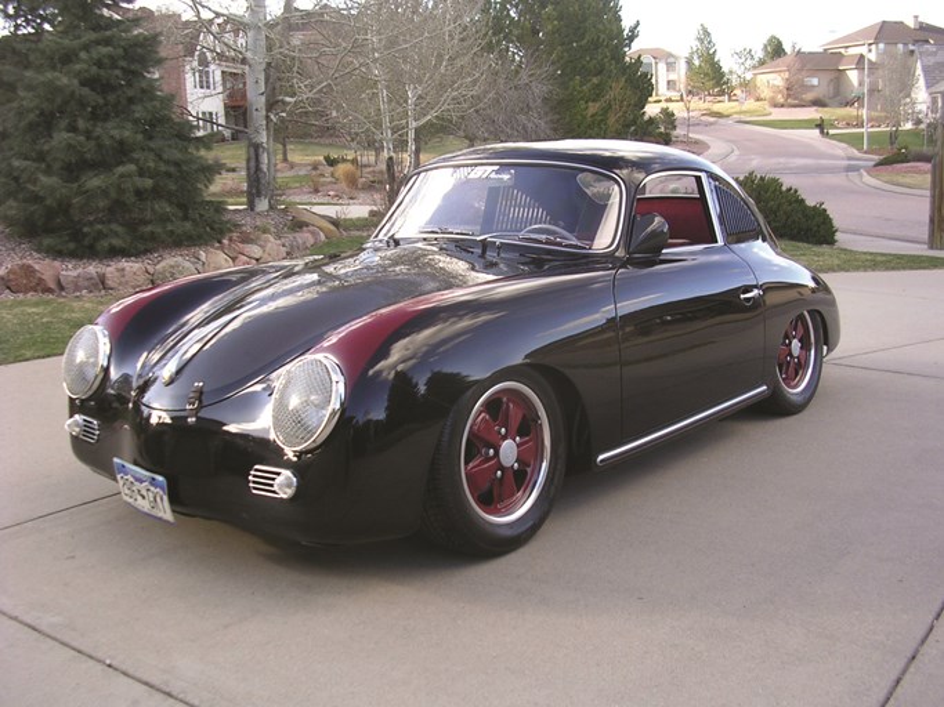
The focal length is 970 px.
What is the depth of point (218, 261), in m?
10.844
